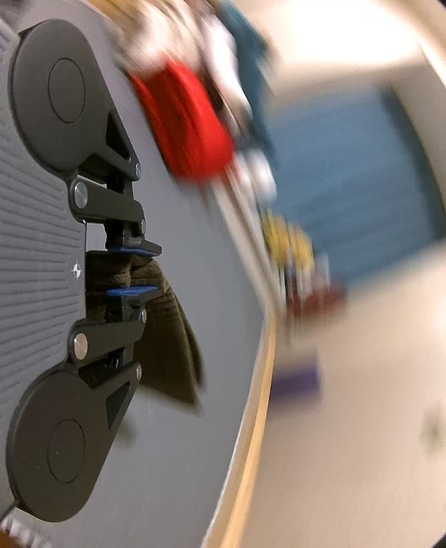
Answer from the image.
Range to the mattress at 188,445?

It's about 45.9 cm away.

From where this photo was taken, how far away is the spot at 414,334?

Around 115.4 cm.

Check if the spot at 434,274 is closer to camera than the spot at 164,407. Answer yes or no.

no

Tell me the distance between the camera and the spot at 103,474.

Around 26.3 cm.

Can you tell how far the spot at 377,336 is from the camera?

Roughly 134.4 cm.

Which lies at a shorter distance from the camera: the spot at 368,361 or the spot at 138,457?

It's the spot at 138,457.

